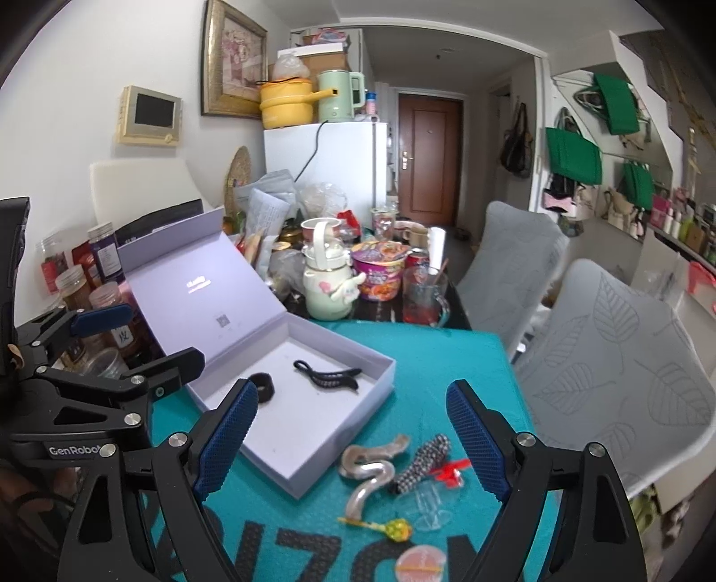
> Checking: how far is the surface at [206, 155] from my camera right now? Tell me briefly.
Estimated at 719mm.
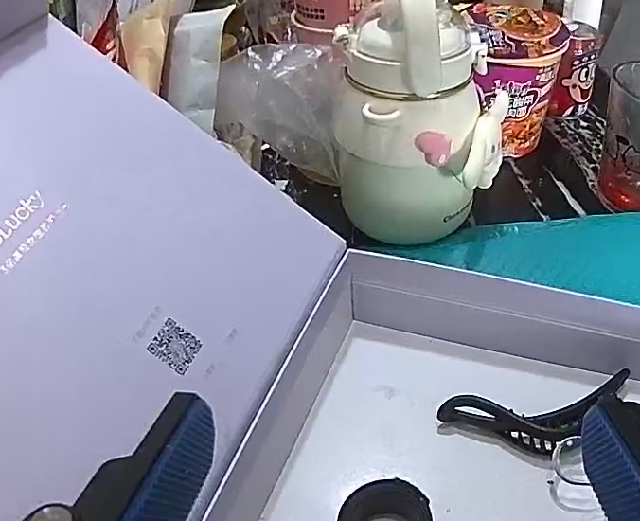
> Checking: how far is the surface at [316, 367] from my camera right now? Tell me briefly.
Estimated at 301mm.
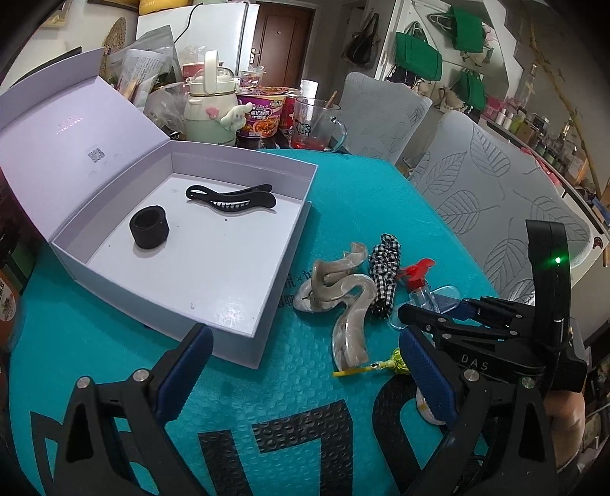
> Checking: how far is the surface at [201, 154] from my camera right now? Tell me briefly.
Estimated at 276mm.
